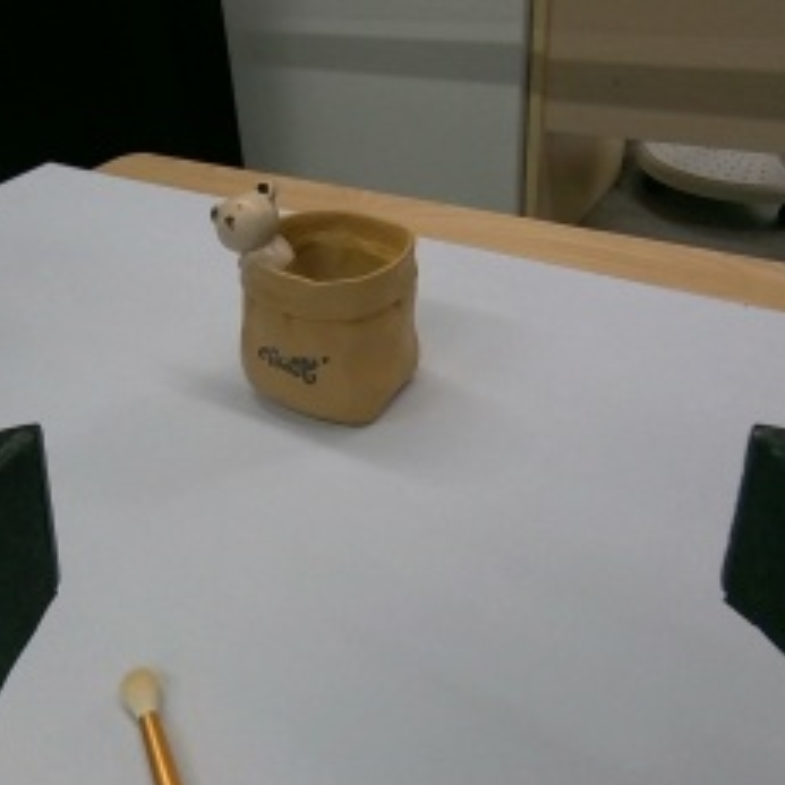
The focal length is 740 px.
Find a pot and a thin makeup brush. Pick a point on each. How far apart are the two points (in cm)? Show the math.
Pot: pixel (331, 317), depth: about 30.5 cm
Thin makeup brush: pixel (154, 742), depth: about 22.4 cm
Gap in the image plane: about 14.9 cm
Depth gap = 30.5 - 22.4 = 8.1 cm
Straight-line distance = sqrt(gap in the image plane^2 + depth gap^2) = sqrt(14.9^2 + 8.1^2) = 17.0 cm
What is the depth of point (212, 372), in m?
0.390
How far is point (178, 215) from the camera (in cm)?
56.9
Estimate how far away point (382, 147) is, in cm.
167.6
